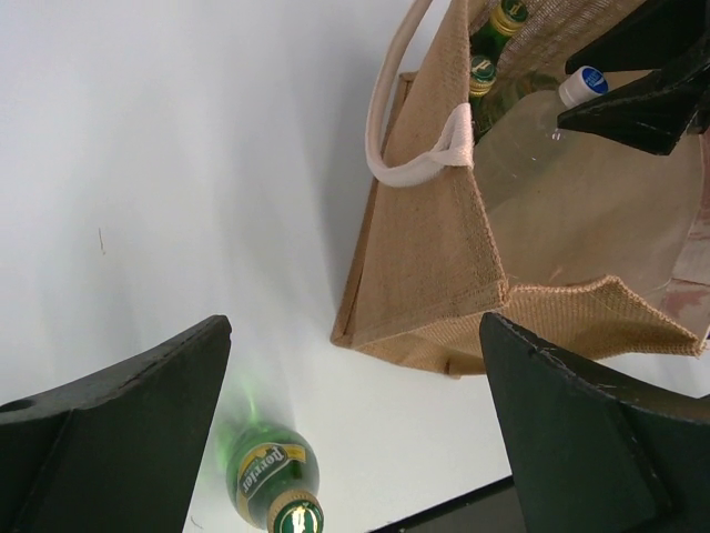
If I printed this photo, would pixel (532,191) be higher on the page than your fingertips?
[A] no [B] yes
B

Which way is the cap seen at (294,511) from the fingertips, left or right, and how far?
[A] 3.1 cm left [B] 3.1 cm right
A

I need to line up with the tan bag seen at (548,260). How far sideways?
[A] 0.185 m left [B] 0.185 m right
B

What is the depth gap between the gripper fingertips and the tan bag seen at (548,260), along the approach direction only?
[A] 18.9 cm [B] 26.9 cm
A

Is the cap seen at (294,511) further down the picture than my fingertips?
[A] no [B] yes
B

